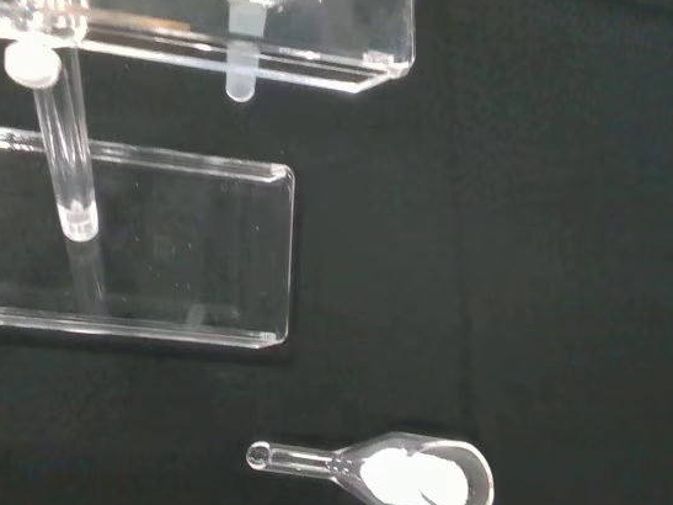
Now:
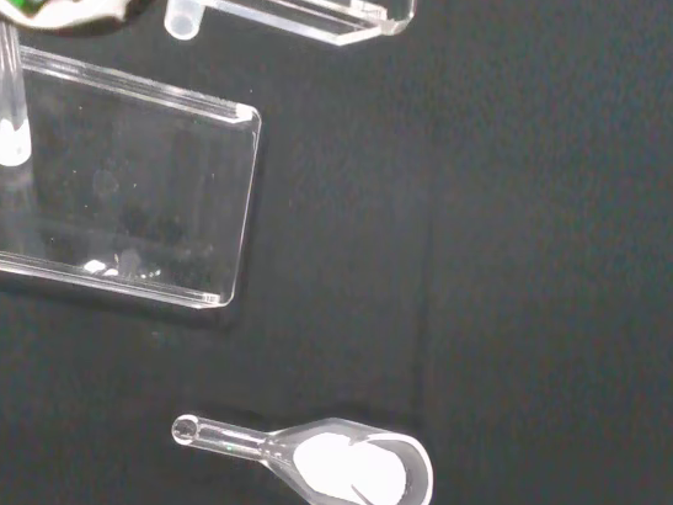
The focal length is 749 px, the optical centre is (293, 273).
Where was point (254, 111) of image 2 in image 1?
[286, 168]
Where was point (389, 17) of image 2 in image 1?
[395, 63]
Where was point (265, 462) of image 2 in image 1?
[334, 479]
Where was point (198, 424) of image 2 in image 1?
[270, 449]
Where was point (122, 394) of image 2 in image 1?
[198, 431]
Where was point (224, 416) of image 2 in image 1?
[292, 440]
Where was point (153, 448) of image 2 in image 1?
[230, 476]
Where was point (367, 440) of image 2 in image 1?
[426, 449]
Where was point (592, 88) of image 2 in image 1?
[593, 111]
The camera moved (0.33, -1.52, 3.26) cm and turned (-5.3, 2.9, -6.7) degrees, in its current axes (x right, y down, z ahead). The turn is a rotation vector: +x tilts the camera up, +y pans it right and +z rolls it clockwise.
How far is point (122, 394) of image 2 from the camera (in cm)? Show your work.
In image 1: (198, 431)
Lens distortion: small
With the camera's turn undone = (198, 431) rotated by (5.3, -2.9, 6.7) degrees = (147, 347)
Disparity in y = 347 - 394 = -47 px
Pixels from centre = 347 - 273 = 74 px
Depth = (focal length * move down - pixels from centre * move ahead) / disparity = (749 * (-1.52) - 74 * 3.26) / (-47) = (-1138.48 - 241.24) / (-47) = -1379.72 / (-47) = 29.4 cm
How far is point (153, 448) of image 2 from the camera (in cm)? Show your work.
In image 1: (230, 476)
Lens distortion: small
With the camera's turn undone = (230, 476) rotated by (5.3, -2.9, 6.7) degrees = (174, 394)
Disparity in y = 394 - 448 = -54 px
Pixels from centre = 394 - 273 = 121 px
Depth = (focal length * move down - pixels from centre * move ahead) / disparity = (749 * (-1.52) - 121 * 3.26) / (-54) = (-1138.48 - 394.46) / (-54) = -1532.94 / (-54) = 28.4 cm
